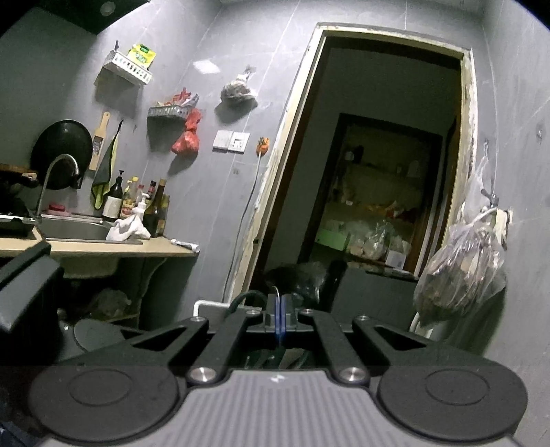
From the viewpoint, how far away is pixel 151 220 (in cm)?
105.9

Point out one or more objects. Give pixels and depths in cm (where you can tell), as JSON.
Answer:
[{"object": "doorway", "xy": [378, 171], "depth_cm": 200.5}, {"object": "sink counter", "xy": [102, 246], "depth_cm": 69.2}, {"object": "green handle", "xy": [248, 295]}, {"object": "filled plastic bag", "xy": [461, 275], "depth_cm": 46.8}]

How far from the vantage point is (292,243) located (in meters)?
2.146

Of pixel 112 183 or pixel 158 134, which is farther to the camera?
pixel 158 134

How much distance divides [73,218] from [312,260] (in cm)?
175.4

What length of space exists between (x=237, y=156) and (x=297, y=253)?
4.061 ft

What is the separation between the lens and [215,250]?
1046 millimetres

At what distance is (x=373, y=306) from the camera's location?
1.146 m

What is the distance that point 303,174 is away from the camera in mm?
2132

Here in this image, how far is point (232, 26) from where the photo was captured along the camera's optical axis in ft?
3.649

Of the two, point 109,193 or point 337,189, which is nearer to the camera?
point 109,193

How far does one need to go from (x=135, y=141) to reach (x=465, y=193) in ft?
4.914

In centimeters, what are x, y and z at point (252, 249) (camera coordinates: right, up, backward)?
(-10.3, -4.4, -100.5)

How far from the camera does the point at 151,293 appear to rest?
1184 mm

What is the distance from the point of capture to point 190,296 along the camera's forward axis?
108.5 cm

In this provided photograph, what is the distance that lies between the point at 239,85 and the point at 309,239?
139.2 cm

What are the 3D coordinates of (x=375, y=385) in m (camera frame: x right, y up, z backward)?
(0.024, -0.036, -0.051)

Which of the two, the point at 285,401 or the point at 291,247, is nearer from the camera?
the point at 285,401
